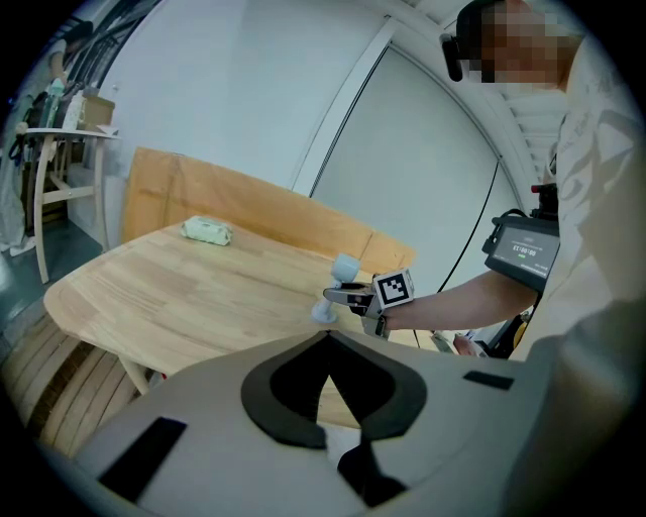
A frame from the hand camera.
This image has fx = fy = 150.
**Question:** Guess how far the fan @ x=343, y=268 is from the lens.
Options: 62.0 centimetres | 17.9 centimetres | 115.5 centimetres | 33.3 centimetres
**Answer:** 33.3 centimetres

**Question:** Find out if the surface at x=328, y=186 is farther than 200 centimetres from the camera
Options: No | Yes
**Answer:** No

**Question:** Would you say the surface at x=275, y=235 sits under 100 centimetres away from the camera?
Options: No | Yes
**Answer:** Yes

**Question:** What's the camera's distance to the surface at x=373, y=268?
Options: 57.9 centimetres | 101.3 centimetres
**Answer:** 101.3 centimetres

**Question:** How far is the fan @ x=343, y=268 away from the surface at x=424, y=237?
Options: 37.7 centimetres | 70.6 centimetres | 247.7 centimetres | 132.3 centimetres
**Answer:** 132.3 centimetres

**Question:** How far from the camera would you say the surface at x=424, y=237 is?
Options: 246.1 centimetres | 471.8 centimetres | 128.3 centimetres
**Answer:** 128.3 centimetres

